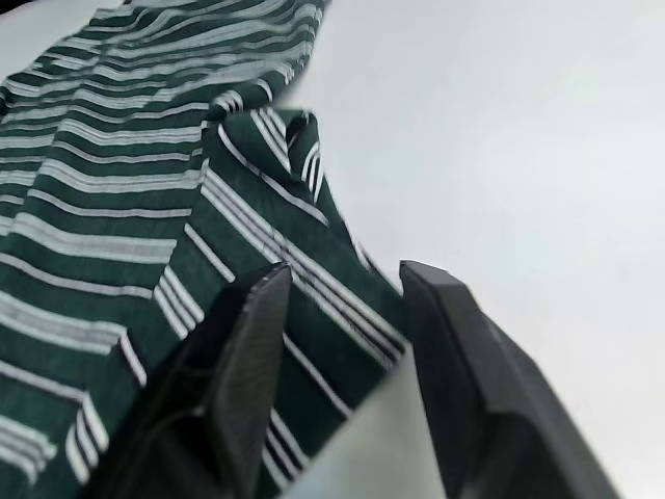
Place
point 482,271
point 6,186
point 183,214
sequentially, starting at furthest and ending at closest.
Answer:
point 6,186, point 183,214, point 482,271

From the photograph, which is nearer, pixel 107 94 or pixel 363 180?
pixel 363 180

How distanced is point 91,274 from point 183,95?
121 millimetres

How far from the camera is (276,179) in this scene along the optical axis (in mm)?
130

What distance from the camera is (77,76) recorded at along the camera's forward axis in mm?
239

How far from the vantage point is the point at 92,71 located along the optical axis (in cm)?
23.7

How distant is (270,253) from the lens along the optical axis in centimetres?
11.8

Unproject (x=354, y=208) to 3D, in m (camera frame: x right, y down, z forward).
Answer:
(0.007, -0.021, 0.119)

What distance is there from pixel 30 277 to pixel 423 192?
17.6 centimetres

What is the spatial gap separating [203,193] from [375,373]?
10.2cm

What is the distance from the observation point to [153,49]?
0.757ft

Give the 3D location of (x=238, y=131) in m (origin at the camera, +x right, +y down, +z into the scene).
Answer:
(-0.044, -0.060, 0.142)

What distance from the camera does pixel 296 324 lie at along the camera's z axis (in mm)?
104

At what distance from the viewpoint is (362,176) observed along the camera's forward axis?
0.413ft

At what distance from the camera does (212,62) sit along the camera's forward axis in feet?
0.655

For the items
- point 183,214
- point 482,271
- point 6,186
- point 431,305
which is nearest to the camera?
point 431,305

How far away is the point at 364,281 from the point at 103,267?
0.380ft

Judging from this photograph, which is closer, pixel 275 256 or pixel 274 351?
pixel 274 351

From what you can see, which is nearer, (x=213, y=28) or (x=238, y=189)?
(x=238, y=189)

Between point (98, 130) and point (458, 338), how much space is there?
0.803 ft

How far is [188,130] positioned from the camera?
176mm

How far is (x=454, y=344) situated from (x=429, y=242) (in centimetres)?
5.5

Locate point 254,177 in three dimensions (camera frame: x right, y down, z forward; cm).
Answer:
(-3.4, -3.7, 13.3)
